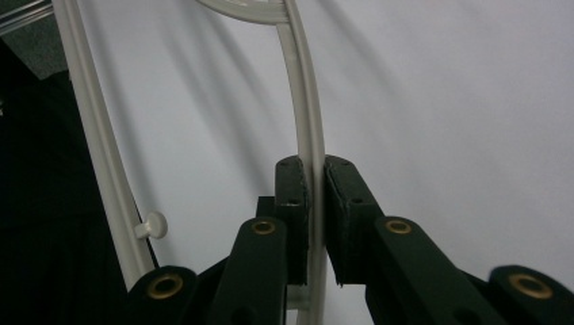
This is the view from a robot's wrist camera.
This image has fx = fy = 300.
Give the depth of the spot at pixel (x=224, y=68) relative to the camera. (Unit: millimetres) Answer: 218 mm
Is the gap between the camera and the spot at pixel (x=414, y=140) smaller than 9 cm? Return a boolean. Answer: false
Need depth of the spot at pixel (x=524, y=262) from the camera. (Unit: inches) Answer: 6 in
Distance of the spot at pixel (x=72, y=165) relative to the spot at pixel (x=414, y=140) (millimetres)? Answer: 302 mm
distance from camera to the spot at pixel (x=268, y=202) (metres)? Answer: 0.09 m
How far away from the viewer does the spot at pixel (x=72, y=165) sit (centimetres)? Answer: 28 cm
